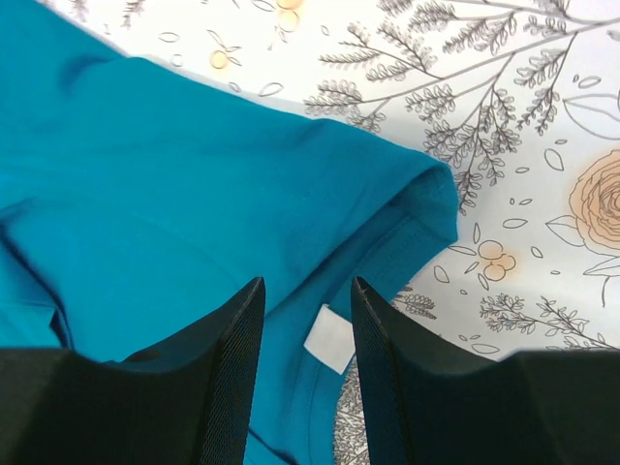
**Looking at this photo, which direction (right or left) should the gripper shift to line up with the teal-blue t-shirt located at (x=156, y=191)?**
Left

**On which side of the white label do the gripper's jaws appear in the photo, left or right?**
Left

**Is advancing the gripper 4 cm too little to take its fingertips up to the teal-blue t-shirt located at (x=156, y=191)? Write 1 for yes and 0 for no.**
1

